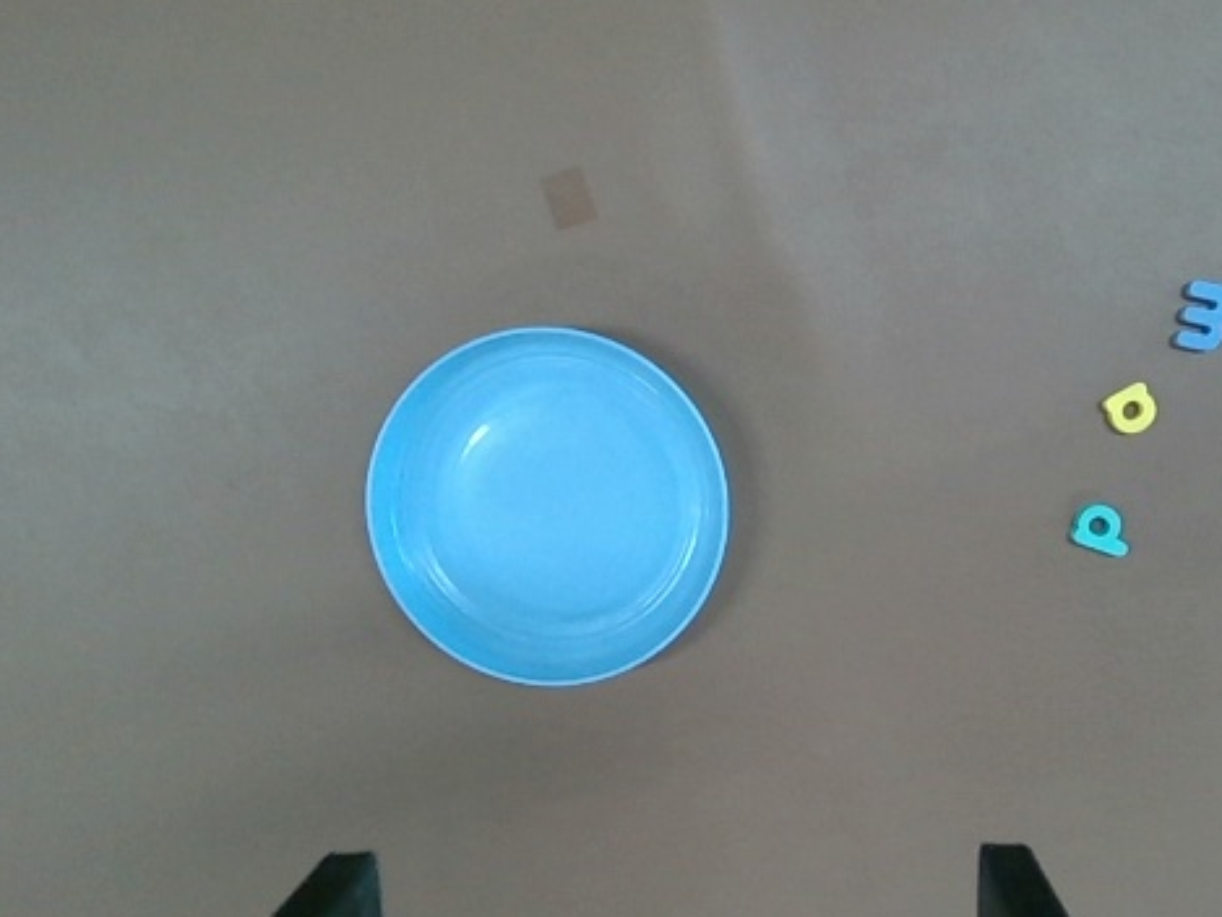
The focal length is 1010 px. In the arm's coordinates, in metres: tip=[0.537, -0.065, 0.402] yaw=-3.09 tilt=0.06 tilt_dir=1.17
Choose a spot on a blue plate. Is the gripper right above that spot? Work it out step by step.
Blue plate: at (553, 506)
Where the gripper would land: (751, 489)
Error right in the image ≈ -0.111 m
Error up in the image ≈ -0.007 m
Image right, in the arm's axes = (cos(yaw), sin(yaw)) = (cos(-3.09), sin(-3.09)) = (-0.999, -0.052)
Image up, in the arm's axes = (-sin(yaw), cos(yaw)) = (0.052, -0.999)
Move = error right × image right + error up × image up = -0.111 × (-0.999, -0.052) + (-0.007) × (0.052, -0.999) = (0.111, 0.013) m
New position = tip + move = (0.537, -0.065) + (0.111, 0.013) = (0.648, -0.052) m
Distance to move = √(0.111² + 0.013²) = 0.112 m
Lined up (within 0.02 m)? 0.112 ≥ 0.02, so no
